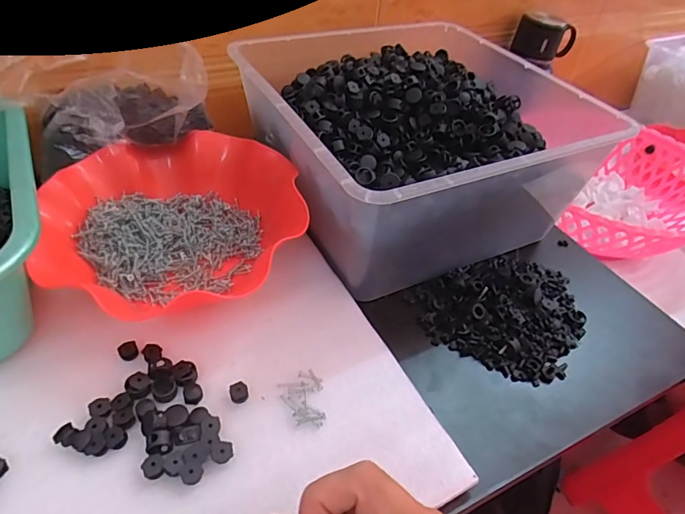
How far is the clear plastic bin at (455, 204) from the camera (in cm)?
49.9
